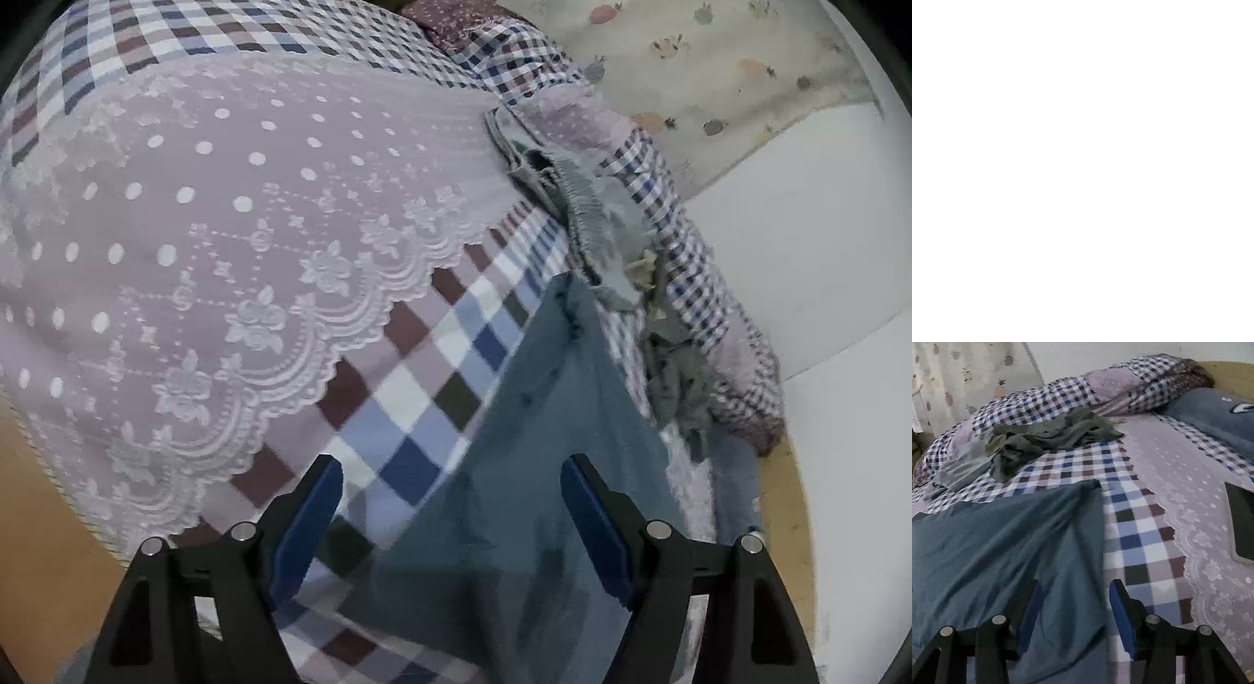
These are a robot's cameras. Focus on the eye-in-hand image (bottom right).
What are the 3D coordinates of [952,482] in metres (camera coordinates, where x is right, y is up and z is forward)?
(-0.450, 0.121, 0.526)

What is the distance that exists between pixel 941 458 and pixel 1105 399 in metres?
0.95

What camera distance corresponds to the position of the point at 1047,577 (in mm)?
180

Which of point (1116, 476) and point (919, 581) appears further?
point (1116, 476)

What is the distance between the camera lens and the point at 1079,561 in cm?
18.3

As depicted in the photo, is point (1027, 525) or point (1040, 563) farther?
point (1027, 525)

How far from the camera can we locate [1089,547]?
205mm

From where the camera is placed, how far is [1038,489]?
37.3 cm

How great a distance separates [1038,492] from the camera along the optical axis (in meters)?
0.29

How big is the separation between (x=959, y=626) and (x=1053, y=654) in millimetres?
121

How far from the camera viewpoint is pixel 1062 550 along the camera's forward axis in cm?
20.5

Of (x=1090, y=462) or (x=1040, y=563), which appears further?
(x=1090, y=462)

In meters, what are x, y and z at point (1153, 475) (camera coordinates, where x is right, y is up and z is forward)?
(0.143, 0.079, 0.354)

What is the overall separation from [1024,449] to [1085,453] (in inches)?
6.63

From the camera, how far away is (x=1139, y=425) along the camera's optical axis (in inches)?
25.28

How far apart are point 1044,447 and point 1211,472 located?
0.46 meters

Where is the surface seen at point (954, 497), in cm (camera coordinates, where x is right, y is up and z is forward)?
(-39.3, 6.2, 47.4)

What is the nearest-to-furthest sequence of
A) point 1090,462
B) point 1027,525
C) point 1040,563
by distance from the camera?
point 1040,563, point 1027,525, point 1090,462

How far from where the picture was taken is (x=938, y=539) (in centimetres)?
24.6

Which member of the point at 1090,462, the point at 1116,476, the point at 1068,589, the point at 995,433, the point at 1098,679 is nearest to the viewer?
the point at 1098,679

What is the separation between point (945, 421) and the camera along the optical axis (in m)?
1.12

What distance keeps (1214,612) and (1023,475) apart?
17.61 inches

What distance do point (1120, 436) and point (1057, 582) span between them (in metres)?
0.48
